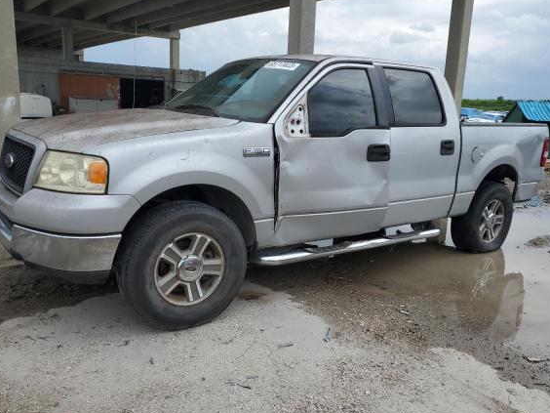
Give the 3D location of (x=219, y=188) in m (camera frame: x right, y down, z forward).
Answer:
(-0.38, -0.12, 3.58)

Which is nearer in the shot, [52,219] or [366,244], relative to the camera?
[52,219]

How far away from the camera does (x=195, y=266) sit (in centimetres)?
346

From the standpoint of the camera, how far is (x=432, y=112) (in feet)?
16.2

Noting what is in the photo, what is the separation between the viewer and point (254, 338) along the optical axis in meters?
3.53

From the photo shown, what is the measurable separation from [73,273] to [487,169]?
4241mm

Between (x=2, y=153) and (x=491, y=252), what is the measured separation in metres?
5.17

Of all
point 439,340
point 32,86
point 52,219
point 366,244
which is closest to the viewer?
point 52,219

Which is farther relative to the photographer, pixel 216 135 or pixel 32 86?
pixel 32 86

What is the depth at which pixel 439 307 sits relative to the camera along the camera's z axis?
4381 mm

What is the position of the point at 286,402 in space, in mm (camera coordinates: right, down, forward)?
(61, 1057, 2786)

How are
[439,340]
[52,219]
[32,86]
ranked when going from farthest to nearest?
1. [32,86]
2. [439,340]
3. [52,219]

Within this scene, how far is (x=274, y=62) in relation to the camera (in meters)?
4.36

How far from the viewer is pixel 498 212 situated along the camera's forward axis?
5.97 meters

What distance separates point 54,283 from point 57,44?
4340 cm

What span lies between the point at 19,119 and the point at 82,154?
19.7ft

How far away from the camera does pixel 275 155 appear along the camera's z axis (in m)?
3.75

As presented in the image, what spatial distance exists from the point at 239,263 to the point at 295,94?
4.39 ft

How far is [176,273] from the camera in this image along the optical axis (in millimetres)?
3418

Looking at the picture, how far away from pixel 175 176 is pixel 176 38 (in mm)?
29602

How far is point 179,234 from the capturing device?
336 cm

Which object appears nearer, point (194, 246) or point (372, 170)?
point (194, 246)

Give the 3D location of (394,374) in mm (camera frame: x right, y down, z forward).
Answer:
(728, 1022, 3149)
